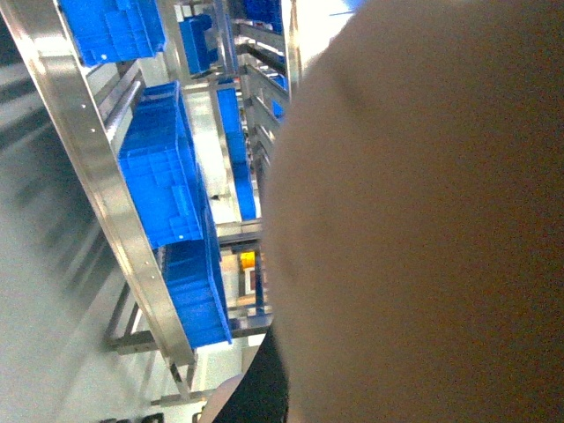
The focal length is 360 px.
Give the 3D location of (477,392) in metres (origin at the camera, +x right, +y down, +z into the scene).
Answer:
(0.024, 0.023, 0.046)

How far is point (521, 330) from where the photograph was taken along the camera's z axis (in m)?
0.04

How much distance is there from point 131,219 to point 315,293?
1047 millimetres

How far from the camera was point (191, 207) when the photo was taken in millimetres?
1059

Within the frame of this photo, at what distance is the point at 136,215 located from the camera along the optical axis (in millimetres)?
1004

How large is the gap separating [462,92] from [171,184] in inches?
40.50

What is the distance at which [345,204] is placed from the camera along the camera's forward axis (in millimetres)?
54

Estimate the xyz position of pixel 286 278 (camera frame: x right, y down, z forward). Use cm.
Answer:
(-0.1, 1.1, 6.4)

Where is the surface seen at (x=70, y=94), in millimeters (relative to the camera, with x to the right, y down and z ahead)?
(-512, -288, 829)

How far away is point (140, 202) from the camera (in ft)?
3.37

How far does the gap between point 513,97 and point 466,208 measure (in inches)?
0.62

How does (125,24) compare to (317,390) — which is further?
(125,24)

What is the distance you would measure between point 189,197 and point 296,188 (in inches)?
40.33

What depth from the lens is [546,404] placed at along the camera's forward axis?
0.04m

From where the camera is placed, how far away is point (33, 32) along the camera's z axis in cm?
76.9

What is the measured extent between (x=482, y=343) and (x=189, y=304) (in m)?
1.31

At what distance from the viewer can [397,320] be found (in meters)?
0.05

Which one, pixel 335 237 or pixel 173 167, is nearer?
pixel 335 237

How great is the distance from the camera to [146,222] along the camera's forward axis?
1.06 m

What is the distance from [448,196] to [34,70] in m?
0.99

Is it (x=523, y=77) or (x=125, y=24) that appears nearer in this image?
(x=523, y=77)
